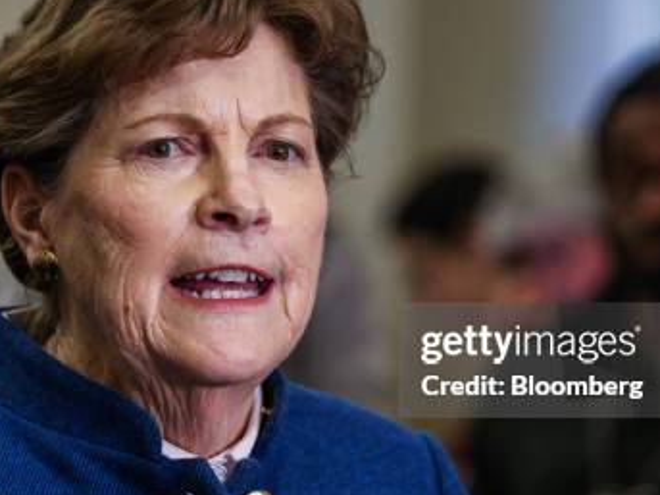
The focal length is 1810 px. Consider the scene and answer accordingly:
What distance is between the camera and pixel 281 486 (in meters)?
1.88

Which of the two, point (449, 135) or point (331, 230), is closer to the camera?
point (331, 230)

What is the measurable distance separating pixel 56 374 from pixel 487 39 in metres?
4.36

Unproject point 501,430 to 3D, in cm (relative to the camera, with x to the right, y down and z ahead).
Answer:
(26, 27, 273)

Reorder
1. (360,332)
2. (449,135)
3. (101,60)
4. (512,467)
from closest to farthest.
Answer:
(101,60) < (512,467) < (360,332) < (449,135)

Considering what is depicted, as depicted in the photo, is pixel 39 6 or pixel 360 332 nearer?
pixel 39 6

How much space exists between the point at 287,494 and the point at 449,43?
4.26 meters

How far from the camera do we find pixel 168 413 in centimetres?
181

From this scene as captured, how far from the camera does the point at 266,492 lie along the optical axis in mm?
1846

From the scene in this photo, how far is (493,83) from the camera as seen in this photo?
5.99m

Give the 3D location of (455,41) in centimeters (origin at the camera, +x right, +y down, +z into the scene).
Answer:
(41, -68, 600)

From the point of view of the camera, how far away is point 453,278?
404 centimetres

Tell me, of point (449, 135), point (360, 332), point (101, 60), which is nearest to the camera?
point (101, 60)

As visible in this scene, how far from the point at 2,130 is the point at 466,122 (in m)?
4.24

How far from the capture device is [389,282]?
17.0 ft

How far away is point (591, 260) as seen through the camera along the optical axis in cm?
411

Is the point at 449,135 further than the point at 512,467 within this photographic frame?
Yes

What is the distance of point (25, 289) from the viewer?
199cm

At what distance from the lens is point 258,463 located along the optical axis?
185 centimetres

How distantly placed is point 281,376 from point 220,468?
0.15 m

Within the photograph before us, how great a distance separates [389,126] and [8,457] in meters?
3.93

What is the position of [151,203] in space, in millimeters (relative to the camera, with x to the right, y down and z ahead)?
(-171, -42, 1730)

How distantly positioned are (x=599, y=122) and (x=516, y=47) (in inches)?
125
